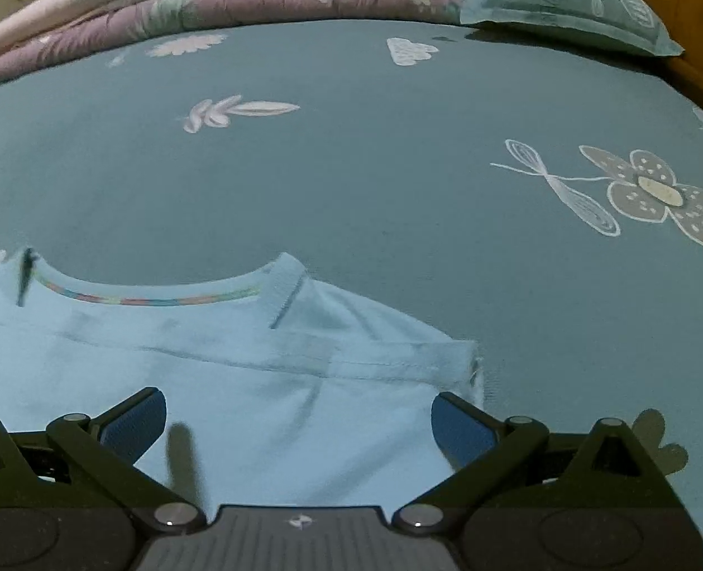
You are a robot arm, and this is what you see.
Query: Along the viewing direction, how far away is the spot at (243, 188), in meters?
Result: About 0.268 meters.
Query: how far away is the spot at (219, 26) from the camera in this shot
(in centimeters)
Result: About 68.9 centimeters.
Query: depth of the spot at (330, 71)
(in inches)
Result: About 17.1 inches.
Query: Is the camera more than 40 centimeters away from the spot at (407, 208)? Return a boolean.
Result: False
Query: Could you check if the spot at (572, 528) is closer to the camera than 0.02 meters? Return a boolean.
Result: False
